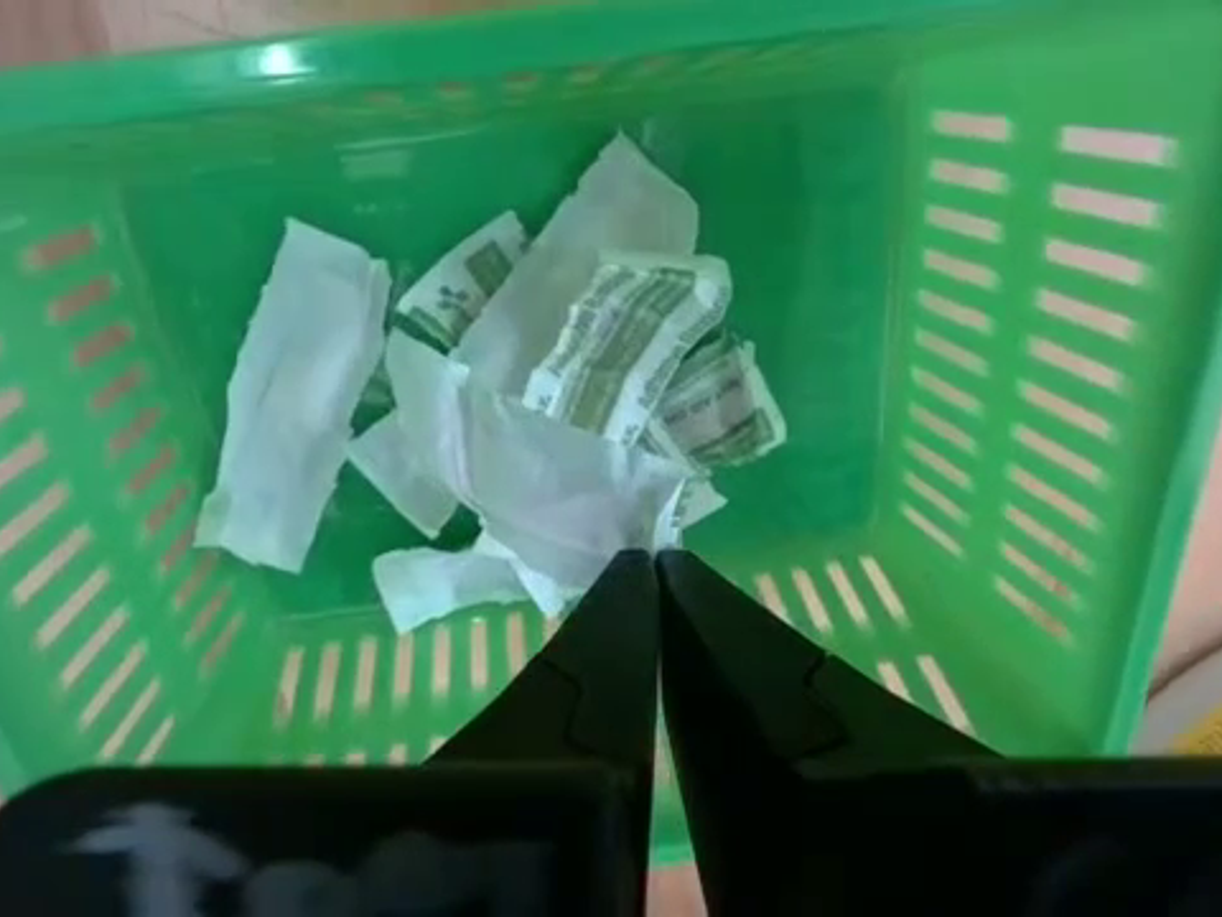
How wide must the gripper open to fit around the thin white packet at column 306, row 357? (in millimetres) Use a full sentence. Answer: Edge to edge, the thin white packet at column 306, row 357 spans 19 mm.
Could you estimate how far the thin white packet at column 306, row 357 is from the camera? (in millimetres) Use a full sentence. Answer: The thin white packet at column 306, row 357 appears at a camera distance of 133 mm.
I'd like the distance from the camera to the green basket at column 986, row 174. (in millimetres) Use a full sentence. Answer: From where the picture was taken, the green basket at column 986, row 174 is about 119 mm away.
